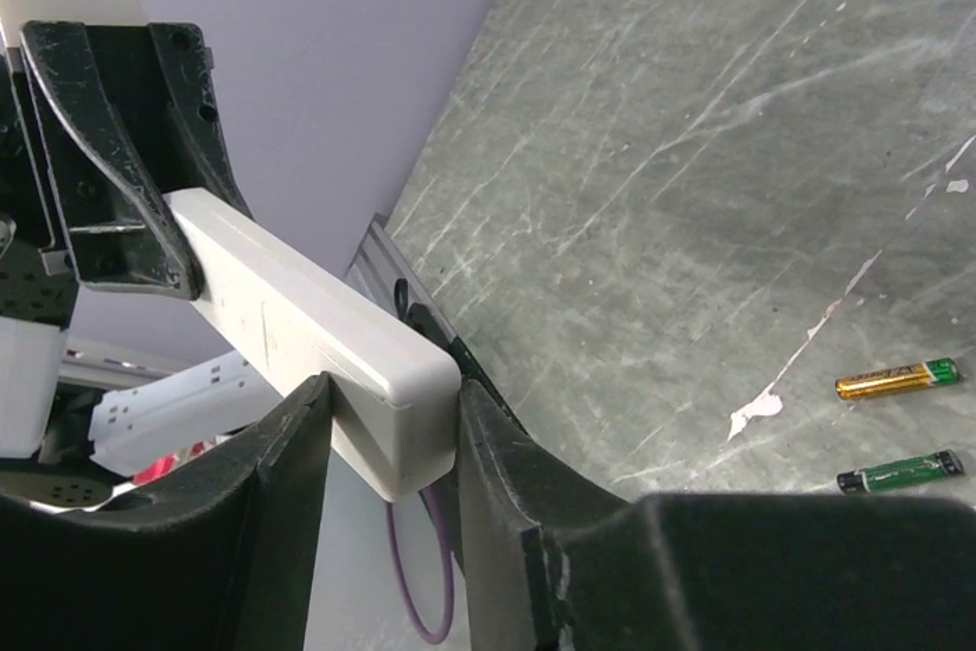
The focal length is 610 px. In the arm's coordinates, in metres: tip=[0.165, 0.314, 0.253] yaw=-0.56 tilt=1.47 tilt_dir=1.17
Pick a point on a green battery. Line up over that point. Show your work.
Green battery: pixel (916, 470)
Going straight down, the gripper lands at: (871, 501)
Gap right in the picture ≈ 0.023 m
Gap up in the picture ≈ 0.007 m
Picture right, in the arm's axes = (cos(yaw), sin(yaw)) = (cos(-0.56), sin(-0.56)) = (0.847, -0.531)
Picture up, in the arm's axes = (-sin(yaw), cos(yaw)) = (0.531, 0.847)
Move = gap right · picture right + gap up · picture up = 0.023 · (0.847, -0.531) + 0.007 · (0.531, 0.847) = (0.023, -0.006) m
Target = tip + move = (0.165, 0.314) + (0.023, -0.006) = (0.188, 0.308) m
Distance to move = √(0.023² + (-0.006)²) = 0.024 m
Lined up already (within 0.02 m)? 0.024 ≥ 0.02, so no
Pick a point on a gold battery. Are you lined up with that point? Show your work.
Gold battery: pixel (933, 372)
Going straight down, the gripper lands at: (871, 501)
Gap right in the picture ≈ 0.043 m
Gap up in the picture ≈ 0.043 m
Picture right, in the arm's axes = (cos(yaw), sin(yaw)) = (cos(-0.56), sin(-0.56)) = (0.847, -0.531)
Picture up, in the arm's axes = (-sin(yaw), cos(yaw)) = (0.531, 0.847)
Move = gap right · picture right + gap up · picture up = 0.043 · (0.847, -0.531) + 0.043 · (0.531, 0.847) = (0.059, 0.014) m
Target = tip + move = (0.165, 0.314) + (0.059, 0.014) = (0.224, 0.328) m
Distance to move = √(0.059² + 0.014²) = 0.061 m
Lined up (within 0.02 m)? 0.061 ≥ 0.02, so no
